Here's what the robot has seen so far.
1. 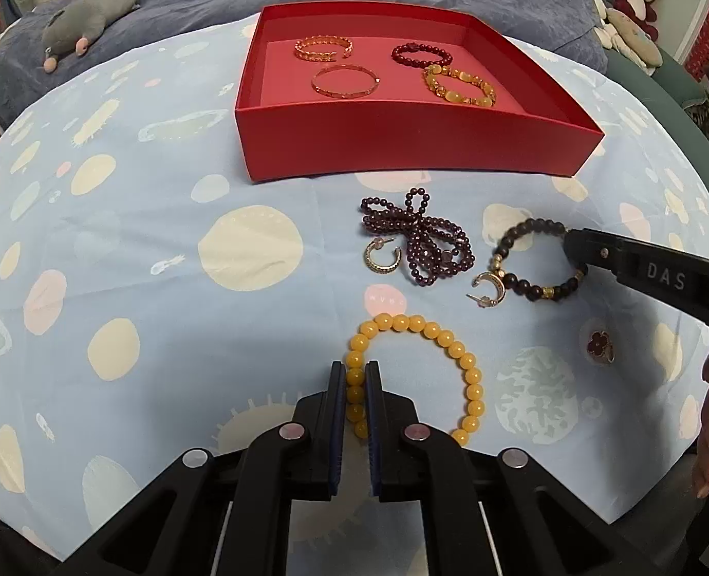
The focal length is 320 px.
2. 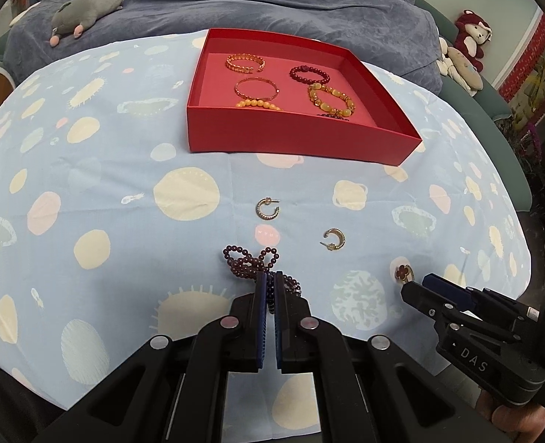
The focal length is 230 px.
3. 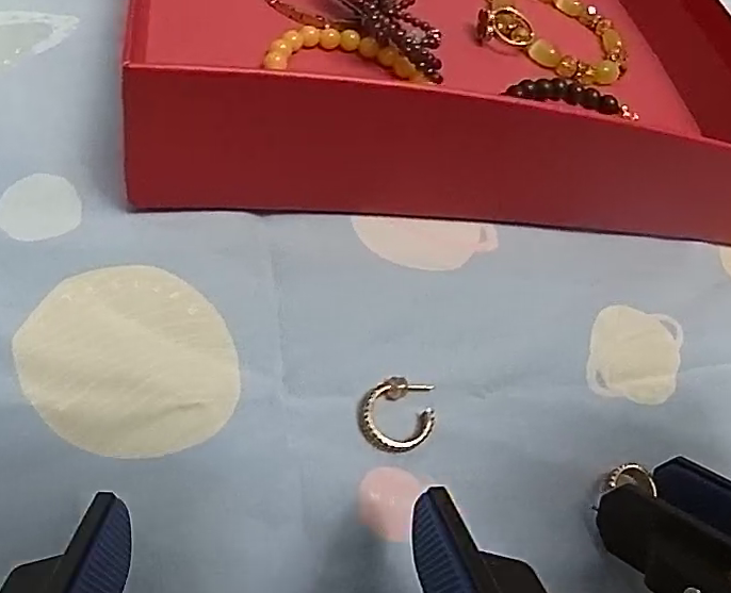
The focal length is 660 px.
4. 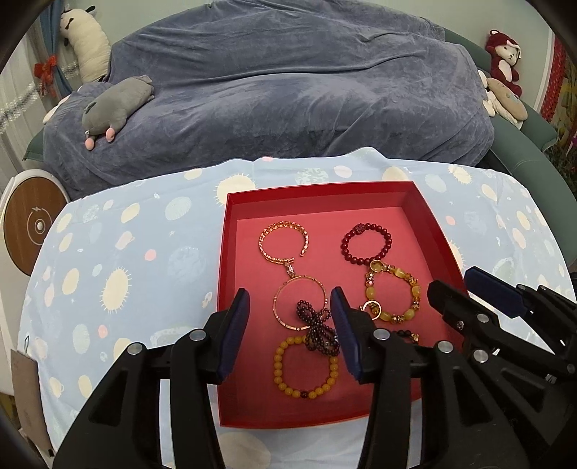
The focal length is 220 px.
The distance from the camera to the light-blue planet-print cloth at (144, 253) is 26.3 cm.
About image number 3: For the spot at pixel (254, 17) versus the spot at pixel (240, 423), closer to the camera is the spot at pixel (240, 423).
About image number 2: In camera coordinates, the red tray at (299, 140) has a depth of 19.5 cm.
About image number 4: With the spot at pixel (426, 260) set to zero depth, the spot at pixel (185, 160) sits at 48.5 cm.
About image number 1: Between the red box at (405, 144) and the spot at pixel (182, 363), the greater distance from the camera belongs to the red box at (405, 144).
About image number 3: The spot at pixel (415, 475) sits 15.2 cm from the camera.
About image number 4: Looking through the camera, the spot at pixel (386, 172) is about 33.1 cm away.
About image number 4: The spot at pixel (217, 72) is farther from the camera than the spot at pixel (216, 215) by 53.5 cm.
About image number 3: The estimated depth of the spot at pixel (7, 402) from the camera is 13.2 cm.
